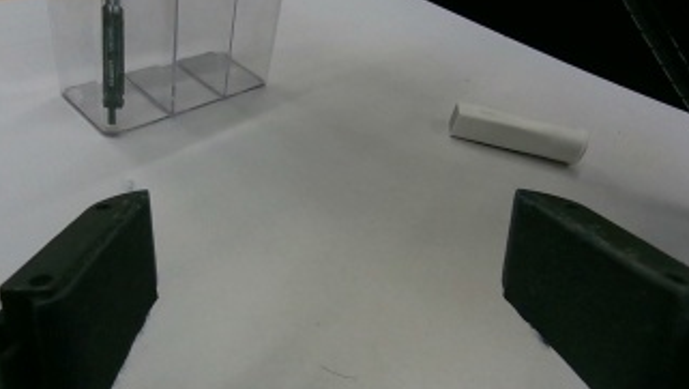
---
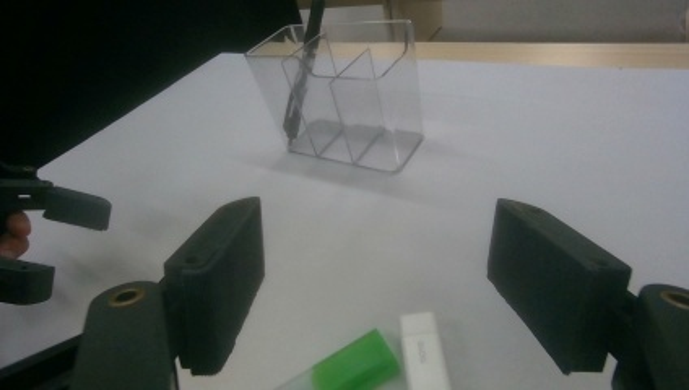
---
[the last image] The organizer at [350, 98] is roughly 5.2 inches across.
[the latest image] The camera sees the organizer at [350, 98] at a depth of 10.2 inches.
